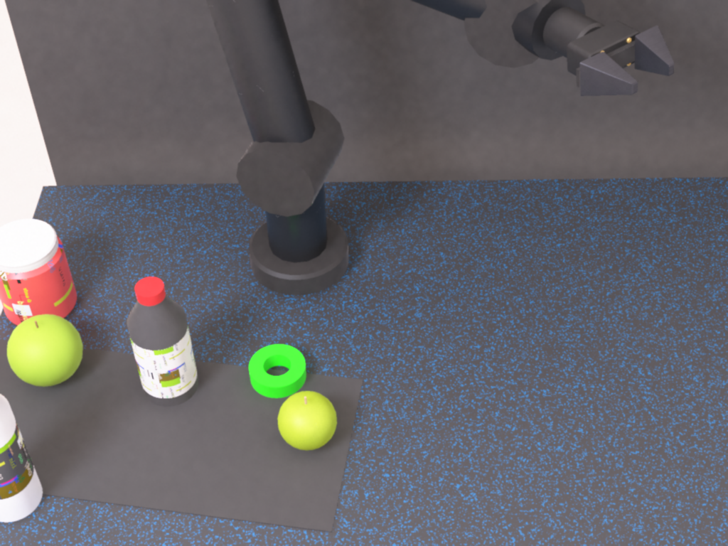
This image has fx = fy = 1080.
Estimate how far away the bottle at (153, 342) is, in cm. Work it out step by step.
Real size ≈ 6.1 cm
Edges: (133, 348), (189, 334)
Apparent size = sqrt((189 - 133)^2 + (348 - 334)^2) = 58 px
Depth = focal length * real size / apparent size = 1080 * 6.1 / 58 = 113.6 cm
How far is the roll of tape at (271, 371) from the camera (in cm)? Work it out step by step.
Real size ≈ 6.3 cm
Edges: (249, 375), (305, 367)
Apparent size = sqrt((305 - 249)^2 + (375 - 367)^2) = 57 px
Depth = focal length * real size / apparent size = 1080 * 6.3 / 57 = 119.4 cm
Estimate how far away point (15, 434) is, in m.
1.05
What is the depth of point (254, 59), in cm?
113.2
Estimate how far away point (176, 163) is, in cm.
156.6
